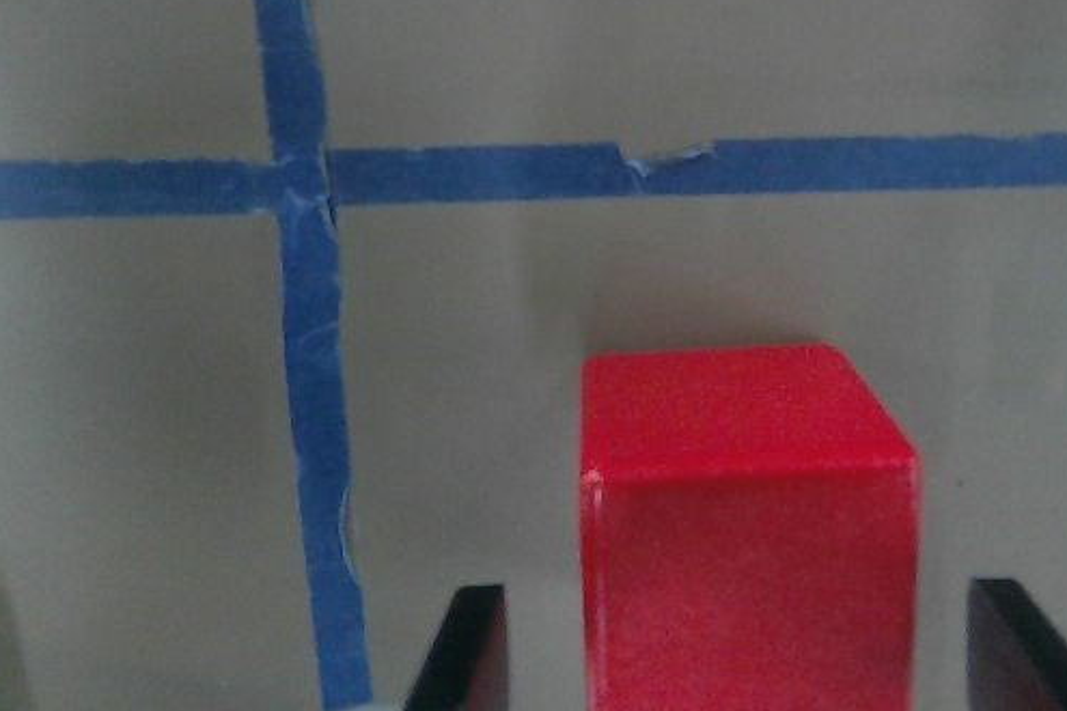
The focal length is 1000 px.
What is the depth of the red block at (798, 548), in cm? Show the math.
True size: about 4.8 cm
Opposite edges: (583, 559), (917, 542)
Apparent size = sqrt((917 - 583)^2 + (559 - 542)^2) = 334 px
Distance = focal length * true size / apparent size = 1000 * 4.8 / 334 = 14.4 cm
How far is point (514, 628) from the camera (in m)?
0.197
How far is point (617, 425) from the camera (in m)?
0.155
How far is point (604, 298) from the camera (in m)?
0.181
